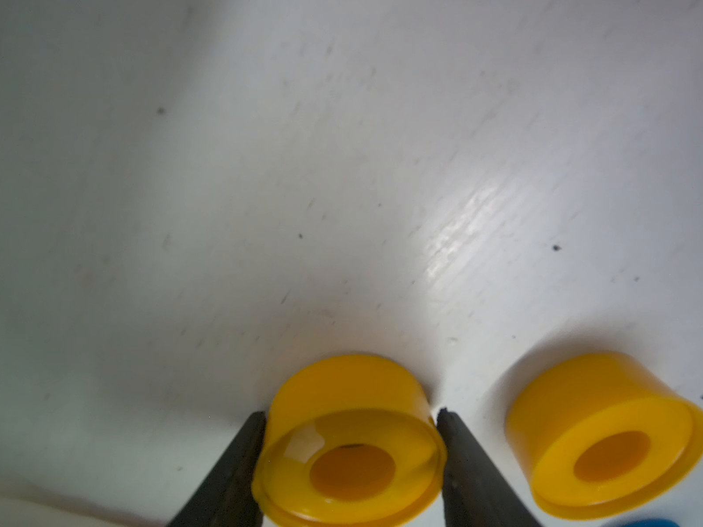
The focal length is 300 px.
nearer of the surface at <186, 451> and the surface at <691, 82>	The surface at <691, 82>.
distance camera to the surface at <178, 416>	4 in.
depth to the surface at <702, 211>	3 in.
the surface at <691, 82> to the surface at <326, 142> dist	3 in.
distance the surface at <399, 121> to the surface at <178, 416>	4 in.
